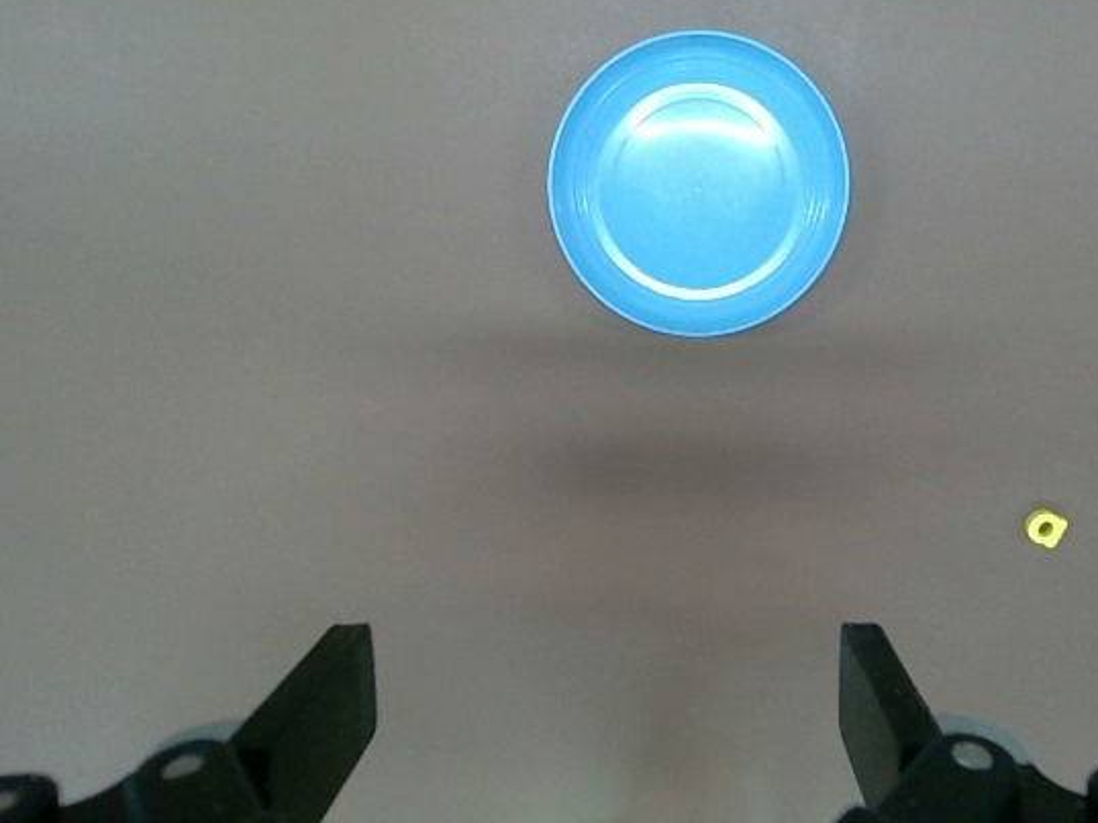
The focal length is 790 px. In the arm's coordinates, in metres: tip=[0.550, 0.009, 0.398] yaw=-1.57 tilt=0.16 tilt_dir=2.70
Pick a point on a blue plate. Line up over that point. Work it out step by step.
Blue plate: pixel (701, 158)
Where the gripper would land: (684, 297)
Gap right in the image ≈ 0.011 m
Gap up in the image ≈ 0.094 m
Image right, in the arm's axes = (cos(yaw), sin(yaw)) = (cos(-1.57), sin(-1.57)) = (0.001, -1.000)
Image up, in the arm's axes = (-sin(yaw), cos(yaw)) = (1.000, 0.001)
Move = gap right × image right + gap up × image up = 0.011 × (0.001, -1.000) + 0.094 × (1.000, 0.001) = (0.094, -0.011) m
Target = tip + move = (0.550, 0.009) + (0.094, -0.011) = (0.644, -0.002) m
Distance to move = √(0.094² + (-0.011)²) = 0.095 m
Already lined up (within 0.02 m)? 0.095 ≥ 0.02, so no
